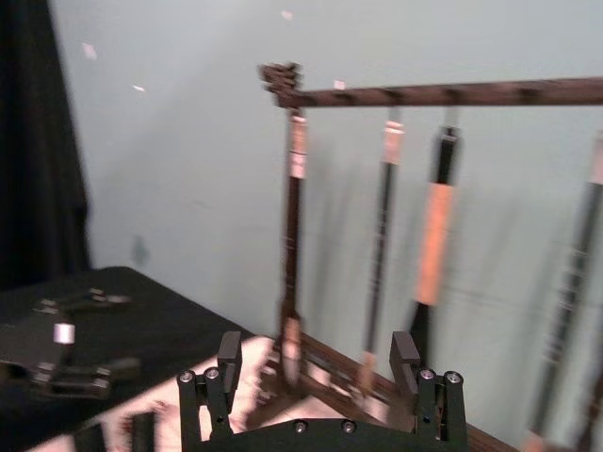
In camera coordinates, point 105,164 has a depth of 86.3 cm.
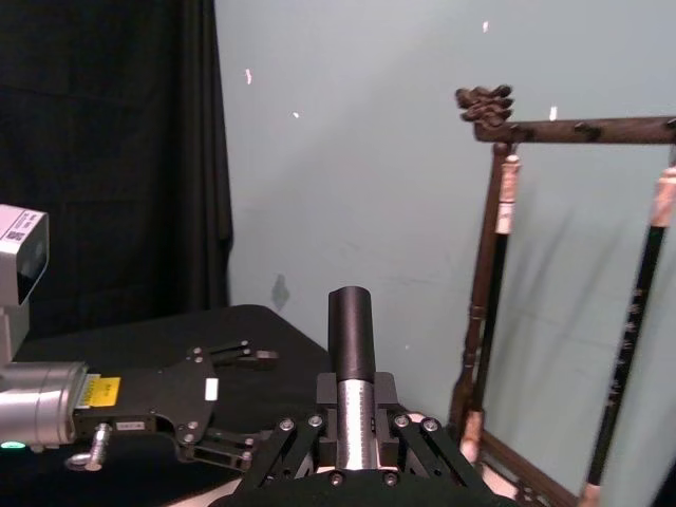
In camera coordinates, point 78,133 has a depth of 72.2 cm.
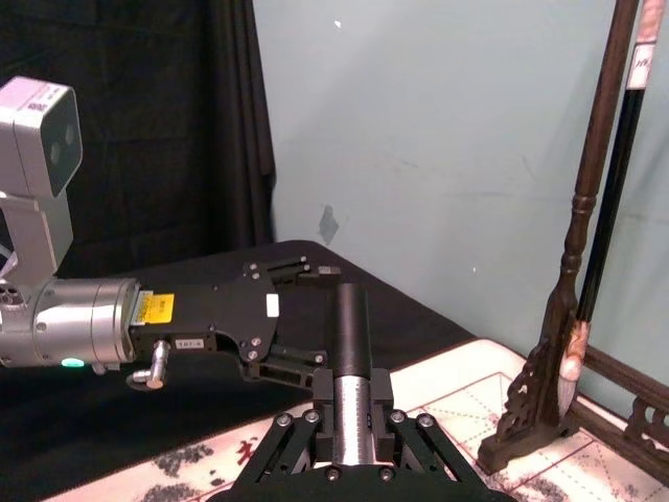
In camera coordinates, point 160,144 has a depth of 76.0 cm.
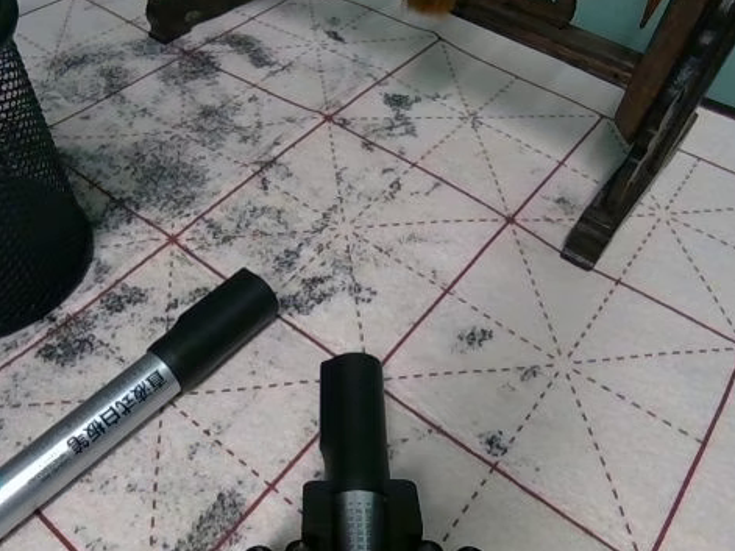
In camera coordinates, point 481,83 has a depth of 32.6 cm.
